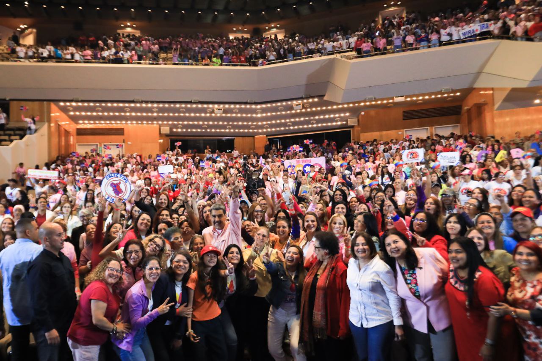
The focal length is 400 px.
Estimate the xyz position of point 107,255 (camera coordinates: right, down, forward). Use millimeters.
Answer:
(-1725, 795, 4238)

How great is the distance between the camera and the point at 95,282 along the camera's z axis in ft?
10.8

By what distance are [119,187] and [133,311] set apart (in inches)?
118

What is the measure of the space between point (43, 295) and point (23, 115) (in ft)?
55.0

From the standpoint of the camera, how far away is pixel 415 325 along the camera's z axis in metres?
3.30

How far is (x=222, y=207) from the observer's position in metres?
4.82

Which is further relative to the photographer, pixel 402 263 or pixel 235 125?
pixel 235 125

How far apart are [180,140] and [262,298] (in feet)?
70.1

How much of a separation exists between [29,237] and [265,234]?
2244mm

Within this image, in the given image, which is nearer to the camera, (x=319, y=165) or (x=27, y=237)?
(x=27, y=237)

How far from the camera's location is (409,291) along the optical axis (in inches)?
131

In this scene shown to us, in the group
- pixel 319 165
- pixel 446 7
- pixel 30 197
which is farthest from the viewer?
pixel 446 7

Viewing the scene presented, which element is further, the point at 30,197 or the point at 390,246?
the point at 30,197

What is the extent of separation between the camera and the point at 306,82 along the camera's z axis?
1764 cm

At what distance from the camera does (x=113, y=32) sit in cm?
2330

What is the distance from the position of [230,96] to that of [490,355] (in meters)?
17.0

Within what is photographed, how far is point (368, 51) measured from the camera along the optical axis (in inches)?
628

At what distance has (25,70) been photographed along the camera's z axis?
16.4 meters

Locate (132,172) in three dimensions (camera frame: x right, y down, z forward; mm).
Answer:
(-4476, -260, 13016)

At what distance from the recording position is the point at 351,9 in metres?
22.3

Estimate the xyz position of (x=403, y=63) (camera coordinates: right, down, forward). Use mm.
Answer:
(5103, -4509, 15453)

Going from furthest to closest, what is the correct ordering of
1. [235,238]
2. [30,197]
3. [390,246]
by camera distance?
1. [30,197]
2. [235,238]
3. [390,246]

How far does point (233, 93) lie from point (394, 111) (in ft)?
26.3
